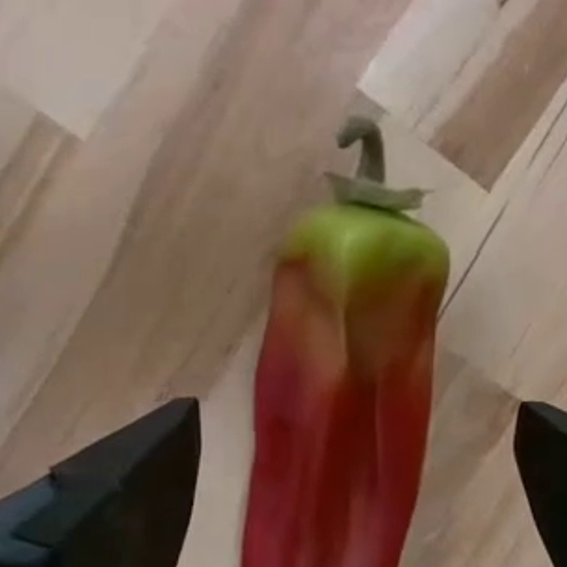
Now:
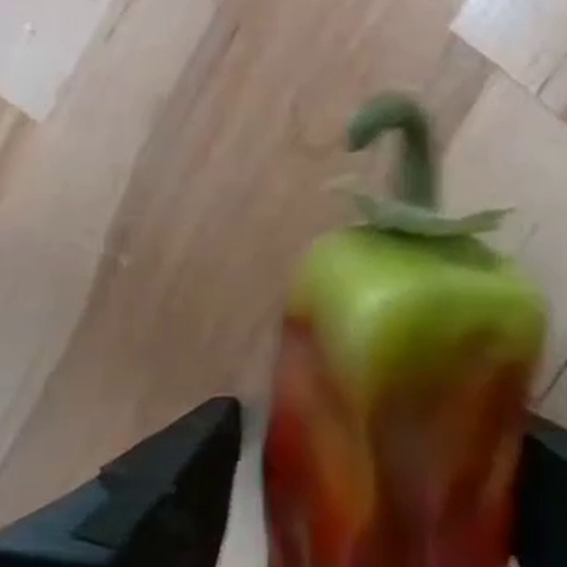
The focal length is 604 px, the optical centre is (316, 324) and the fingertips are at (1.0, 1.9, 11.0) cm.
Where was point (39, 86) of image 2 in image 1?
[84, 115]
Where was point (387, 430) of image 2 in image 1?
[355, 318]
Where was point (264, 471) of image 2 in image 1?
[256, 379]
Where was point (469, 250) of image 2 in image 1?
[401, 217]
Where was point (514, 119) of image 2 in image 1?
[398, 146]
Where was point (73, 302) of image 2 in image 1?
[99, 265]
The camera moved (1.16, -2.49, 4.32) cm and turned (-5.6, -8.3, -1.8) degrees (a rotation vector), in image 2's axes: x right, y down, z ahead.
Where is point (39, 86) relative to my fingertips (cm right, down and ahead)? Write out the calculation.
Same point in image 1: (84, 115)
Lens distortion: small
With the camera's turn undone = (84, 115) rotated by (5.6, 8.3, 1.8) degrees = (180, 51)
Shift in x = 180 - 39 = 141 px
Pixels from centre = 180 - 316 = -136 px
Depth = (focal length * move right - pixels from centre * move ahead) / shift = (604 * 1.16 - (-136) * 4.32) / 141 = (700.64 - (-587.52)) / 141 = 1288.16 / 141 = 9.1 cm
Right of the camera = (x - centre x) * depth / focal length = (39 - 316) * 9.1 / 604 = -4.2 cm
Down from the camera = (y - centre y) * depth / focal length = (86 - 324) * 9.1 / 604 = -3.6 cm
From the fingertips = (right, down, depth) - fingertips = (-4.2, -3.6, 9.1) - (1.0, 1.9, 11.0) = (-5.2, -5.5, -1.9) cm
Would the fingertips close on that exact spot? no
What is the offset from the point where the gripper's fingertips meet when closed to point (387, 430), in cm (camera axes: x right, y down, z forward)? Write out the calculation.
Same point in image 1: (355, 318)
Lens distortion: small
With the camera's turn undone = (355, 318) rotated by (5.6, 8.3, 1.8) degrees = (446, 261)
Shift in y = 261 - 430 = -169 px
Pixels from centre = 261 - 324 = -63 px
Depth = (focal length * move down - pixels from centre * move ahead) / shift = (604 * (-2.49) - (-63) * 4.32) / (-169) = (-1503.96 - (-272.16)) / (-169) = -1231.8 / (-169) = 7.3 cm
Right of the camera = (x - centre x) * depth / focal length = (387 - 316) * 7.3 / 604 = 0.9 cm
Down from the camera = (y - centre y) * depth / focal length = (430 - 324) * 7.3 / 604 = 1.3 cm
From the fingertips = (right, down, depth) - fingertips = (0.9, 1.3, 7.3) - (1.0, 1.9, 11.0) = (-0.1, -0.6, -3.7) cm
Would the fingertips close on that exact spot? no
